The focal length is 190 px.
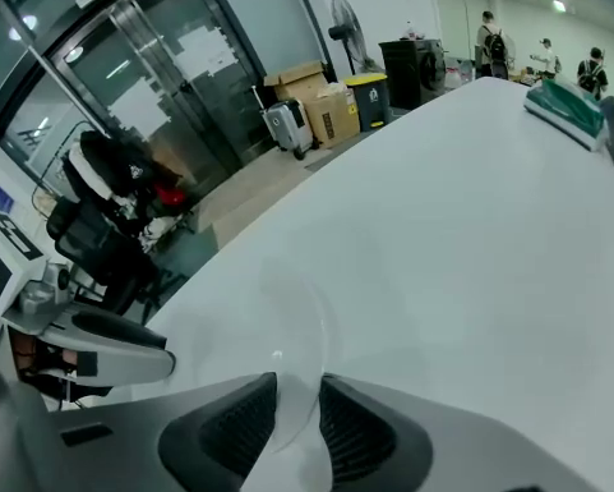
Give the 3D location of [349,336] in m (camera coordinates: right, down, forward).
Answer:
(0.028, 0.058, 0.114)

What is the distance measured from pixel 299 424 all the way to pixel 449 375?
9.5 cm

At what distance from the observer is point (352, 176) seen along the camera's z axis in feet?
0.717

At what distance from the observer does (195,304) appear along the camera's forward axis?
175 mm

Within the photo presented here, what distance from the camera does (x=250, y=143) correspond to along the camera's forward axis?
2262 millimetres

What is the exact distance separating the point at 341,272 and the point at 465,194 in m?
0.142

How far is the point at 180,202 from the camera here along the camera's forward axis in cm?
171.7

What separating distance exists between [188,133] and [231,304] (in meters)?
2.482

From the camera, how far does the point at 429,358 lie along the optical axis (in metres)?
0.090

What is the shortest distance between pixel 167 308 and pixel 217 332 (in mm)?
97

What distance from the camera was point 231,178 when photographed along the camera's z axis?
7.437 ft

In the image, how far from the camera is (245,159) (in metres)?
2.326

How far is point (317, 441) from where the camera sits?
77 mm

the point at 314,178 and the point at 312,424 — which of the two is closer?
the point at 312,424

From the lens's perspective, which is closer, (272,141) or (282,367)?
(282,367)

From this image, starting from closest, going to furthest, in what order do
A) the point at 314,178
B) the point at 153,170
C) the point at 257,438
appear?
the point at 257,438 → the point at 314,178 → the point at 153,170

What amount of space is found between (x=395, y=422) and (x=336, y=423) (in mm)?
41

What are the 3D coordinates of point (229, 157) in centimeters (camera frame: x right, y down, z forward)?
(-93.3, -110.5, 222.4)

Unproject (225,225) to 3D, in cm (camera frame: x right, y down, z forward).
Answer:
(-73.3, -19.9, 167.3)

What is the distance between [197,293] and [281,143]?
2059mm

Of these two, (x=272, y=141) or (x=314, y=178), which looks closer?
(x=314, y=178)

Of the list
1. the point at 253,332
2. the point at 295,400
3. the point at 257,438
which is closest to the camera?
the point at 257,438

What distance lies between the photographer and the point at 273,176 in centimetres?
188.2
